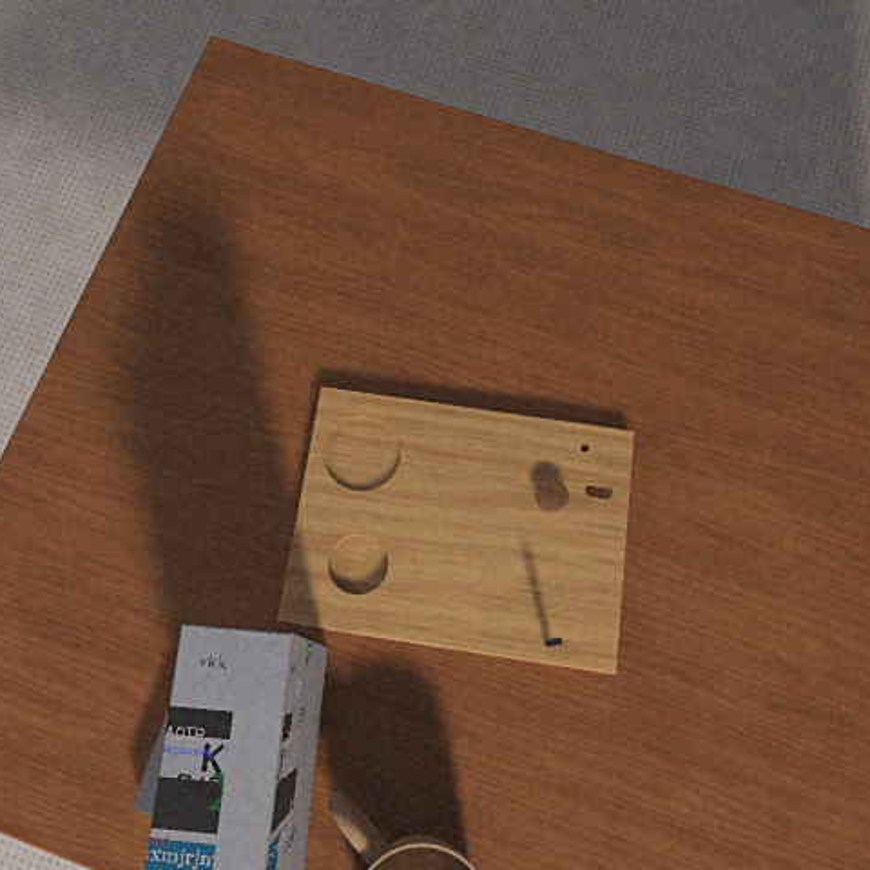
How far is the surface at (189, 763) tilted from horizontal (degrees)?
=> 0
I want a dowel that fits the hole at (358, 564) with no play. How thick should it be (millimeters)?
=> 37
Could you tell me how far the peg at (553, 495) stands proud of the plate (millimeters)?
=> 8
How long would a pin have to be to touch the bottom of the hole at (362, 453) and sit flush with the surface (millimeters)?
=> 4
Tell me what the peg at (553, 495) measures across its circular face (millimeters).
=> 19
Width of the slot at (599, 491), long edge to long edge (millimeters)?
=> 9
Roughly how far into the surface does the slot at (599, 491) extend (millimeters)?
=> 6
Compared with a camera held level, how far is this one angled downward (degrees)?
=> 74
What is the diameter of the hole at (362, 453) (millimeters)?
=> 49
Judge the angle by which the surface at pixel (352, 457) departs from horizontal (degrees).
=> 0
